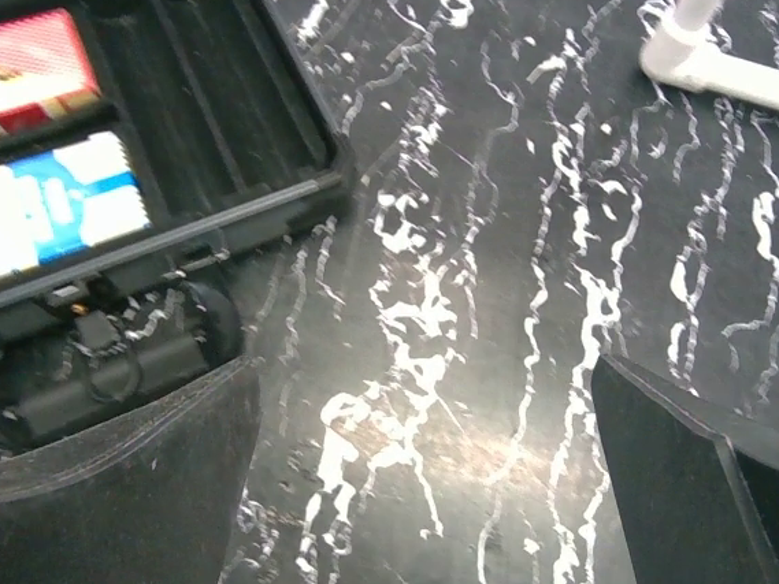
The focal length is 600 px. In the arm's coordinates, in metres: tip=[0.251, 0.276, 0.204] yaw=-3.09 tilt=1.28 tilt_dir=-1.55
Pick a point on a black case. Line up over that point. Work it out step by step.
Black case: pixel (218, 118)
Spot straight below the gripper: (401, 463)
Offset right in the picture: about -0.117 m
Offset up in the picture: about 0.205 m
Picture right, in the arm's axes = (cos(yaw), sin(yaw)) = (cos(-3.09), sin(-3.09)) = (-0.999, -0.052)
Picture up, in the arm's axes = (-sin(yaw), cos(yaw)) = (0.052, -0.999)
Move = offset right * picture right + offset up * picture up = -0.117 * (-0.999, -0.052) + 0.205 * (0.052, -0.999) = (0.128, -0.199) m
Goal = tip + move = (0.251, 0.276) + (0.128, -0.199) = (0.379, 0.077) m
Length of the move = sqrt(0.128^2 + (-0.199)^2) = 0.237 m
Lined up before the move (within 0.02 m)? 0.237 >= 0.02, so no
